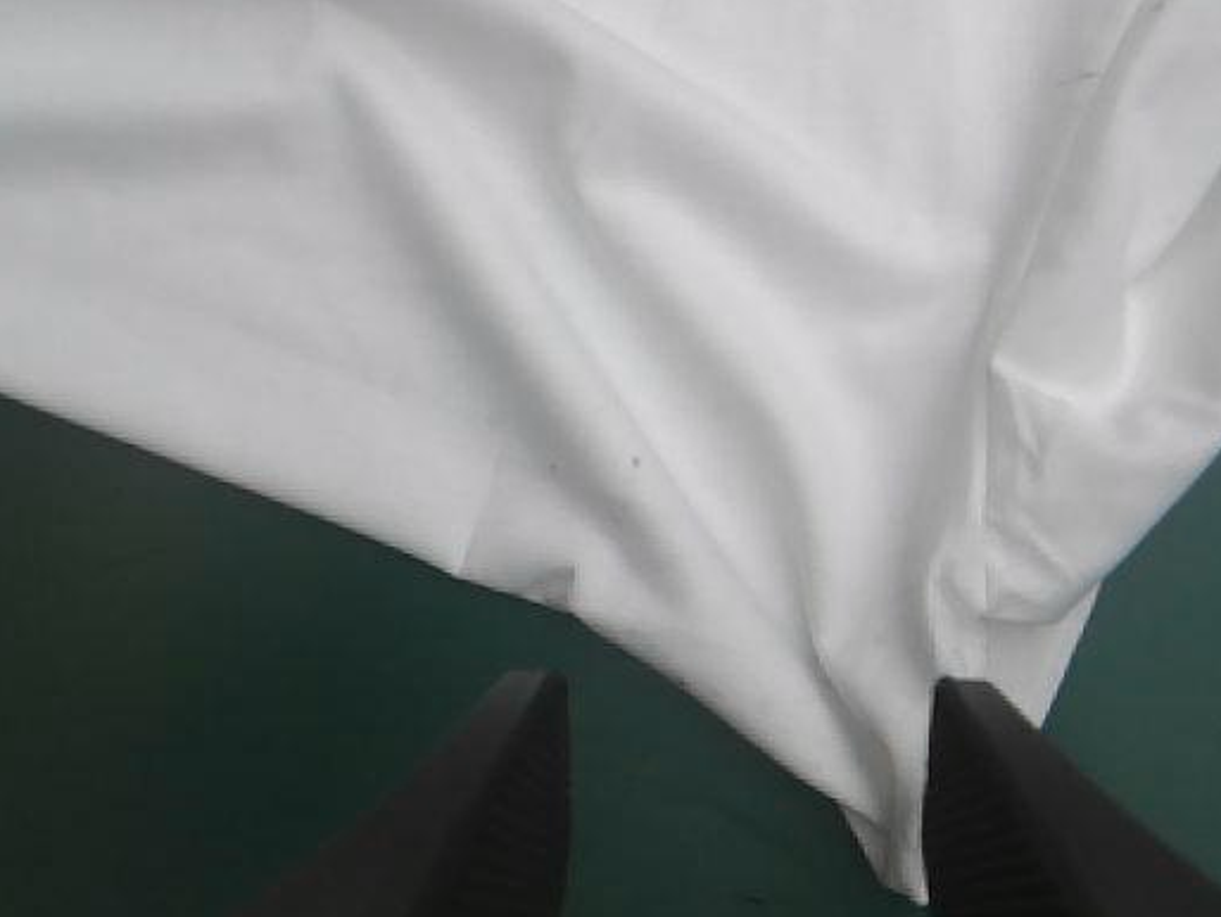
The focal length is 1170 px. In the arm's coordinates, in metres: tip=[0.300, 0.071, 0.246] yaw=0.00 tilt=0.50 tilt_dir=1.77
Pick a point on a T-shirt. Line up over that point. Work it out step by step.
T-shirt: at (690, 291)
Where the gripper would land: (806, 672)
Gap right in the image ≈ -0.030 m
Gap up in the image ≈ 0.093 m
Image right, in the arm's axes = (cos(yaw), sin(yaw)) = (cos(0.00), sin(0.00)) = (1.000, 0.000)
Image up, in the arm's axes = (-sin(yaw), cos(yaw)) = (0.000, 1.000)
Move = gap right · image right + gap up · image up = -0.030 · (1.000, 0.000) + 0.093 · (0.000, 1.000) = (-0.030, 0.093) m
New position = tip + move = (0.300, 0.071) + (-0.030, 0.093) = (0.270, 0.164) m
Length of the move = √((-0.030)² + 0.093²) = 0.098 m
Lined up to begin with (within 0.02 m)? 0.098 ≥ 0.02, so no
